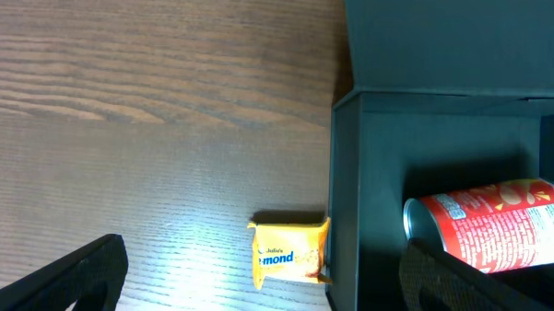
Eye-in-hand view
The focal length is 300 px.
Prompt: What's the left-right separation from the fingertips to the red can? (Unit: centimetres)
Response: 16.7 to the right

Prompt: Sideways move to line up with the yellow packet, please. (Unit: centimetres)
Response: 2.5 to the right

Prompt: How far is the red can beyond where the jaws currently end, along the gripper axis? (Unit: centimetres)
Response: 9.9

